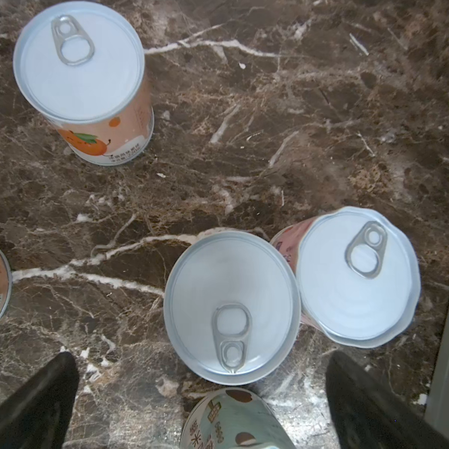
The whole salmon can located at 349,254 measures 72 millimetres across.
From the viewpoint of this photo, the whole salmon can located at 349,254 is 147 millimetres away.
